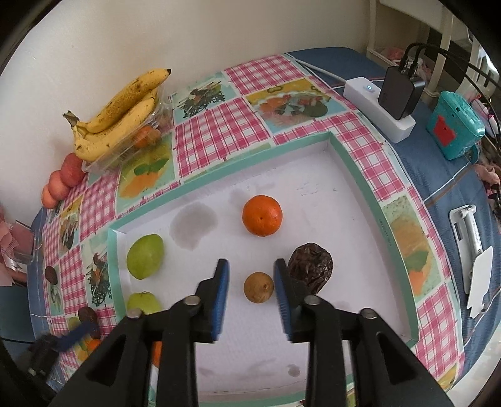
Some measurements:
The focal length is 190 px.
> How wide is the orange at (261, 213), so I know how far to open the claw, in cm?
around 3.4 centimetres
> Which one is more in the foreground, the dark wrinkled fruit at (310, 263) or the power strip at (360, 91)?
the dark wrinkled fruit
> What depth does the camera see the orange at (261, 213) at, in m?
around 0.156 metres
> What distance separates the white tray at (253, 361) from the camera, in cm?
around 14.2 centimetres
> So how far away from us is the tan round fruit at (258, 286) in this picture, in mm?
around 144 millimetres
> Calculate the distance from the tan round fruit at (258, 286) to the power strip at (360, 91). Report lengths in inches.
around 10.7 inches
